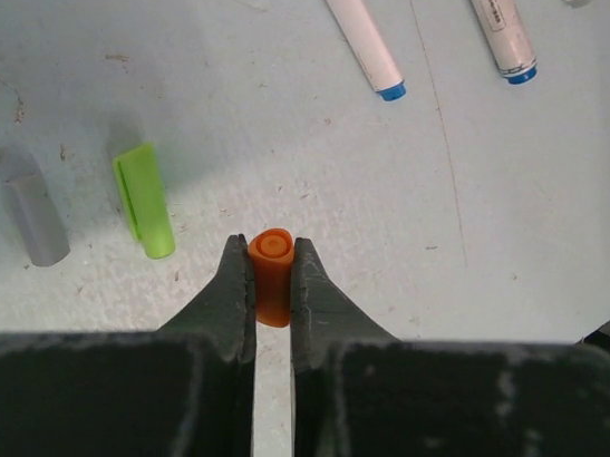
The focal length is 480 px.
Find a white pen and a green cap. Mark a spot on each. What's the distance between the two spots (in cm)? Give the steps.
White pen: pixel (495, 10), depth ≈ 20.3 cm
Green cap: pixel (134, 164), depth ≈ 16.4 cm
Difference in the image plane ≈ 15.7 cm
Depth difference = 20.3 − 16.4 = 3.9 cm
Straight-line distance = √(difference in the image plane² + depth difference²) = √(15.7² + 3.9²) = 16.2 cm
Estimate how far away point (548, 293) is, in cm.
27.5
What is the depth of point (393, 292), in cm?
23.1
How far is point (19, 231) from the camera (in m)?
0.160
